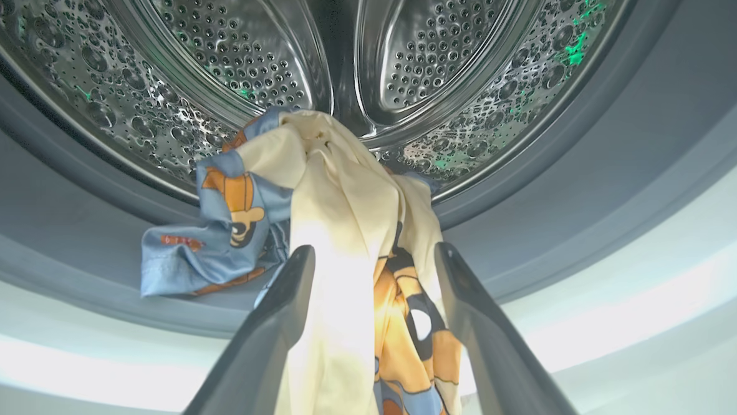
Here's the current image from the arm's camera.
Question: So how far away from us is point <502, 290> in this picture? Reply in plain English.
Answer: 130 millimeters or so.

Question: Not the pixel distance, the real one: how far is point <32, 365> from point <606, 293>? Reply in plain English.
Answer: 285 millimeters or so.

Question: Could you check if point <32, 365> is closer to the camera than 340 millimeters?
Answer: yes

